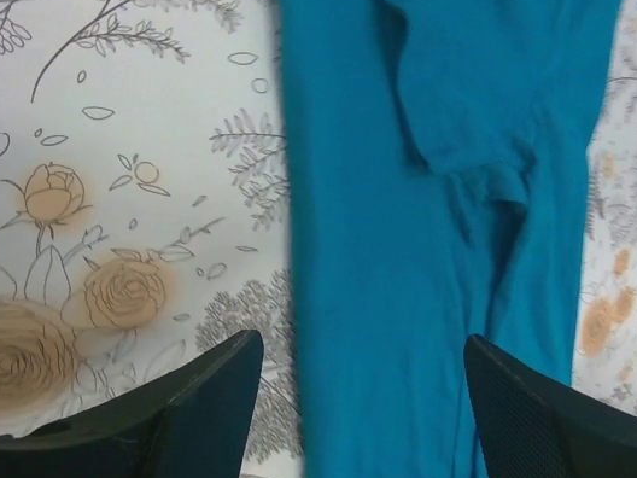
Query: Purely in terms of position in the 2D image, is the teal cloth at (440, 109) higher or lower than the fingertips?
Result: higher
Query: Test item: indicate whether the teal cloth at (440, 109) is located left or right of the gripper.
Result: right
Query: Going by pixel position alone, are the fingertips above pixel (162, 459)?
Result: yes
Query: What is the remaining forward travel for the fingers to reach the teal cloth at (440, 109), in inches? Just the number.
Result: 5
